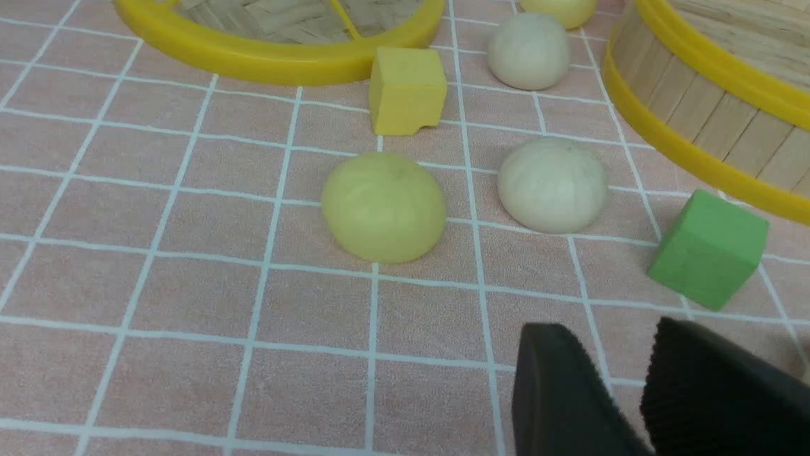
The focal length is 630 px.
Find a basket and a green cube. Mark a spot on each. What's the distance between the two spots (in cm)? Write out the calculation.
Basket: pixel (708, 60), depth ~ 34.3 cm
Green cube: pixel (715, 239), depth ~ 28.3 cm
Offset across the image ~ 9.8 cm
Depth offset = 34.3 - 28.3 = 6.0 cm
Straight-line distance = sqrt(offset across the image**2 + depth offset**2) = sqrt(9.8**2 + 6.0**2) = 11.5 cm
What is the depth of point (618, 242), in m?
0.322
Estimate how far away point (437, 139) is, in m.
0.359
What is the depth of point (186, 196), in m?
0.299
